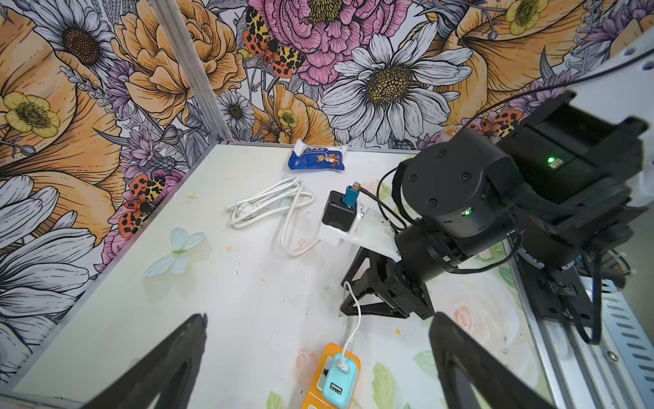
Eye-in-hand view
- After going 3 centimetres forward, am I still short of the teal adapter at column 338, row 384?
- yep
- What left-right shift would put the TCP in line with the teal adapter at column 338, row 384?
- right by 1.9 centimetres
- wrist camera vertical offset from the gripper axis to the teal adapter at column 338, row 384
- down by 17.6 centimetres
